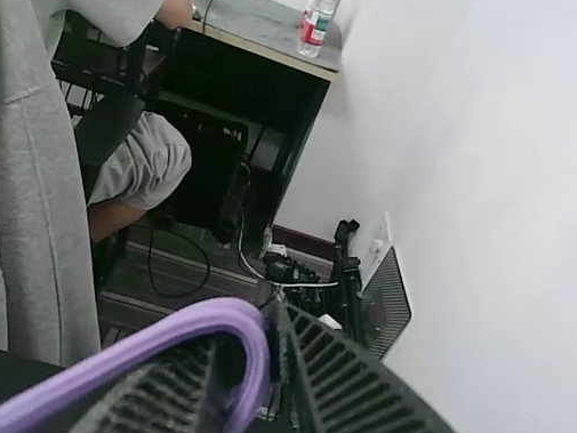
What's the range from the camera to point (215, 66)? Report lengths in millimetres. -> 1618
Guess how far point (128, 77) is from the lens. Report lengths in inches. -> 47.2
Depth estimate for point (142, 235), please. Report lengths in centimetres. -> 169.5
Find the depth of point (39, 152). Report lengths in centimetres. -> 57.9
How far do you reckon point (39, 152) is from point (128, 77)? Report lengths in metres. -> 0.674
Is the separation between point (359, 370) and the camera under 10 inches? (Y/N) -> Y
